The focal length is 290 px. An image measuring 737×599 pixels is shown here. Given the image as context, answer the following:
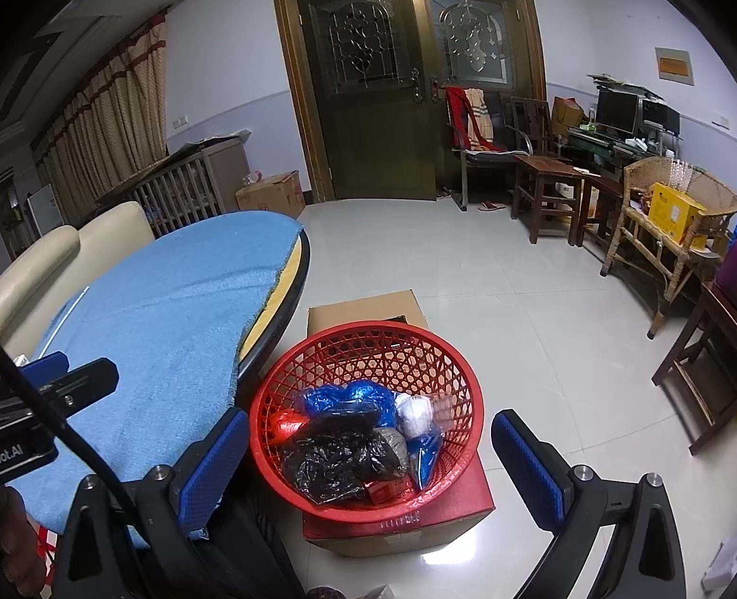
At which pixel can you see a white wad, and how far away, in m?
(414,412), 0.342 m

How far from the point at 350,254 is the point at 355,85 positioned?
4.914 ft

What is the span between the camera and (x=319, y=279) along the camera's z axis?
1.578 metres

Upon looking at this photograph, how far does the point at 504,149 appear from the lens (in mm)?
2009

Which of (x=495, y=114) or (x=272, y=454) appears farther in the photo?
(x=495, y=114)

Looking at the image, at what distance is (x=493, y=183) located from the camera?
7.737ft

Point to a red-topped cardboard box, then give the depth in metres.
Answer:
[411, 522], 0.285 metres

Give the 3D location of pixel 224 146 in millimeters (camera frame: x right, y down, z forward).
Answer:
(-1164, -1270, 1959)

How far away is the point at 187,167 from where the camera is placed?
1.773 metres

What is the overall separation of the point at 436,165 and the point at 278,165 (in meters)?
1.417

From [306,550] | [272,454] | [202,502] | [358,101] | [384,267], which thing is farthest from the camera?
[358,101]

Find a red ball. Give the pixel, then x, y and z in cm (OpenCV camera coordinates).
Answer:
(287, 424), at (-8.8, 13.4, 28.9)

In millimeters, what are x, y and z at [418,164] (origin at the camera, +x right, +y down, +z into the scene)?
(414, -1133, 2244)

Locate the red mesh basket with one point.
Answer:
(364,340)

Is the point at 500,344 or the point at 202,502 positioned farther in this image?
the point at 500,344

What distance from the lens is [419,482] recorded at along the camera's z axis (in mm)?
301

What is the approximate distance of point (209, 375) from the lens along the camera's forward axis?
0.915 ft

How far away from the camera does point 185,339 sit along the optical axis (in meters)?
0.336

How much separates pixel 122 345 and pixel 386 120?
2371mm

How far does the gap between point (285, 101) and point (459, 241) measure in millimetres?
1918

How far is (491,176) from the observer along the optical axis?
2.329m
